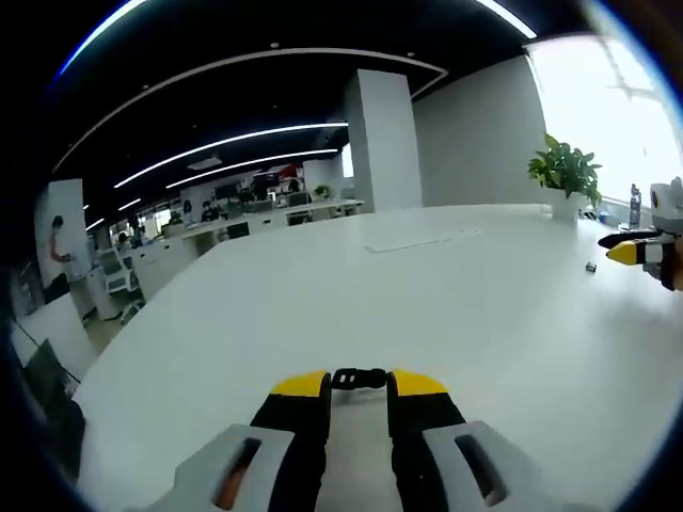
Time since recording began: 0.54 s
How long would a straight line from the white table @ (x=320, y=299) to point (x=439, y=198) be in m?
approx. 3.35 metres
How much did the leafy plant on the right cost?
Can't tell from the photo
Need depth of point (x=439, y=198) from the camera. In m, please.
approx. 3.12 metres
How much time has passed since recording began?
0.54 s
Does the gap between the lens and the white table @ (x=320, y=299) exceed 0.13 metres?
yes
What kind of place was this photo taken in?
An open-plan office
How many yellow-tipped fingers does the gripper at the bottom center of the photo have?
Two
